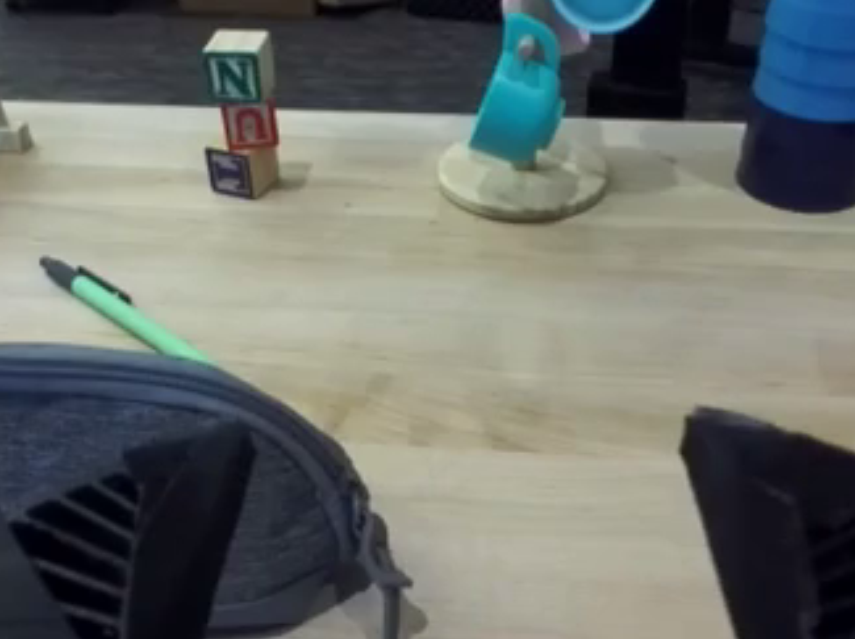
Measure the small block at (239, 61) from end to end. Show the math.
Physical size ≈ 3.6 cm
Endpoints: (239, 32), (239, 101)
Size in the image = 101 − 32 = 69 px
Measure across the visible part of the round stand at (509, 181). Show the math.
Physical size ≈ 9.7 cm
Endpoints: (441, 185), (607, 177)
Size in the image = √((607 − 441)² + (185 − 177)²) = 166 px
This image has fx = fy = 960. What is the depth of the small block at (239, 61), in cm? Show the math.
Depth = focal length × physical size ÷ size in the image = 960 × 3.6 ÷ 69 = 50.1 cm
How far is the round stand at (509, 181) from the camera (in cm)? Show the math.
Depth = focal length × physical size ÷ size in the image = 960 × 9.7 ÷ 166 = 56.1 cm
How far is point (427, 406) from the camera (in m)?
0.423
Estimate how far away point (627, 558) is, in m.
0.358
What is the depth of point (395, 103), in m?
2.664
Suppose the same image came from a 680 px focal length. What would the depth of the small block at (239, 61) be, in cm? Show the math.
Depth = focal length × physical size ÷ size in the image = 680 × 3.6 ÷ 69 = 35.5 cm
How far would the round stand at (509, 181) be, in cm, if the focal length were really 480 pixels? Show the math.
Depth = focal length × physical size ÷ size in the image = 480 × 9.7 ÷ 166 = 28.0 cm
